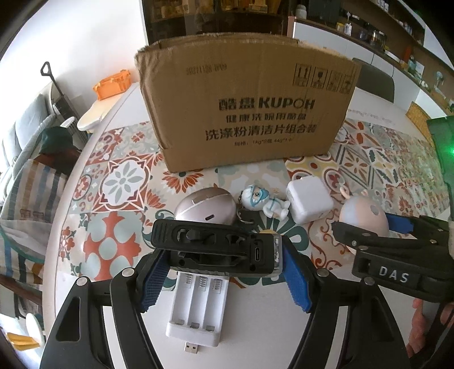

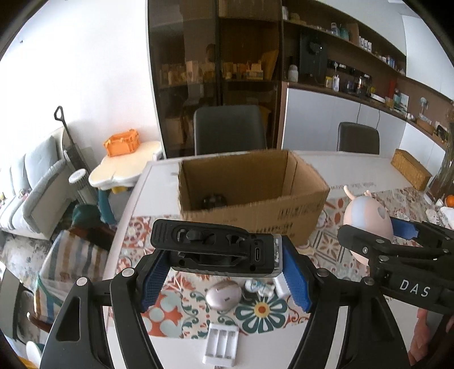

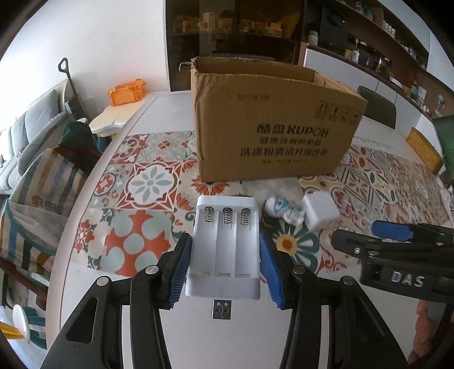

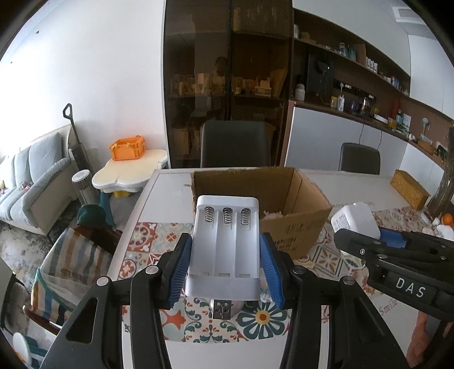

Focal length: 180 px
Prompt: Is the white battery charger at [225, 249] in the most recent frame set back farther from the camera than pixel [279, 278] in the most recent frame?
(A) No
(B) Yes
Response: B

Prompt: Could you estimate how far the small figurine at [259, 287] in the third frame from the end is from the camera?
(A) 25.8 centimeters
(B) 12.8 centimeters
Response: A

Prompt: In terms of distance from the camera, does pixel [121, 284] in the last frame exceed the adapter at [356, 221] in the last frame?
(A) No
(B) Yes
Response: A

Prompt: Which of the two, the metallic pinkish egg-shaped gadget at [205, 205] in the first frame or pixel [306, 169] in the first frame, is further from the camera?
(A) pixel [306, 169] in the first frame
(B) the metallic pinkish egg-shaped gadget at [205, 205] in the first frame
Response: A

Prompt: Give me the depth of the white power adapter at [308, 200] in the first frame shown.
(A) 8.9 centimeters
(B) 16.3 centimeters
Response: B

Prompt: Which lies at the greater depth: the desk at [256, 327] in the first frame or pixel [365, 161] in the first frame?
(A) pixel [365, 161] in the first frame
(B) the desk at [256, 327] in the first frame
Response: A

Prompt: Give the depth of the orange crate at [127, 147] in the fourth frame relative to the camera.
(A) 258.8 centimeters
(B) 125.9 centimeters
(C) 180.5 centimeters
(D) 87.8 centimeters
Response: B

